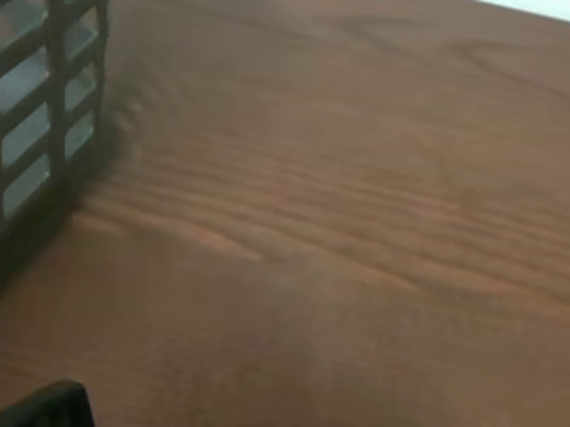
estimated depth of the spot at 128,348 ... 28 cm
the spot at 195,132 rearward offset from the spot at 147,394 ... 12 cm
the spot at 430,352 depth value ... 28 cm
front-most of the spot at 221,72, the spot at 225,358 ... the spot at 225,358
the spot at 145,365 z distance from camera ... 27 cm
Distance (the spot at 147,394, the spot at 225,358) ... 3 cm
